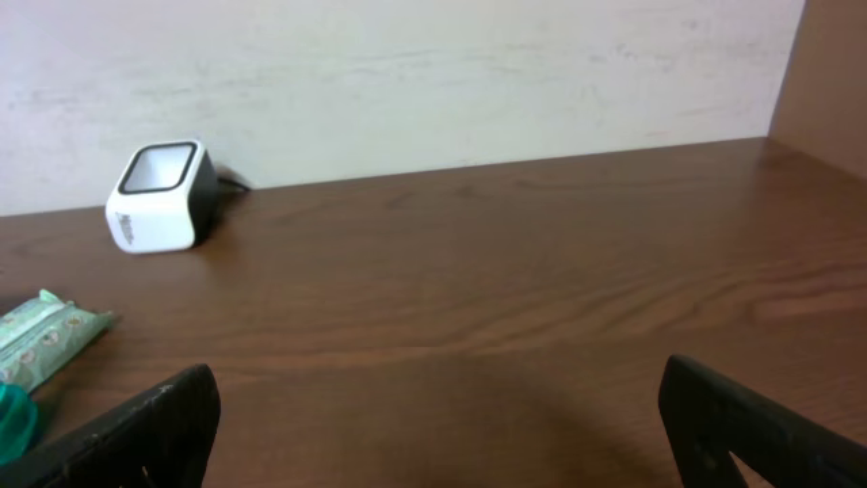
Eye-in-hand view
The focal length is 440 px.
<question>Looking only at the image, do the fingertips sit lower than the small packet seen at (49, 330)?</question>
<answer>Yes.</answer>
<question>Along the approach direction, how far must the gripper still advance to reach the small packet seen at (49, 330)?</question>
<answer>204 mm.</answer>
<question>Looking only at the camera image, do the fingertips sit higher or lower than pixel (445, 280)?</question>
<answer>Lower.</answer>
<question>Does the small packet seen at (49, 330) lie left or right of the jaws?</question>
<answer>Left.</answer>
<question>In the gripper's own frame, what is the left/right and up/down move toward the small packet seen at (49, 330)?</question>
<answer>295 mm left, then 130 mm down.</answer>
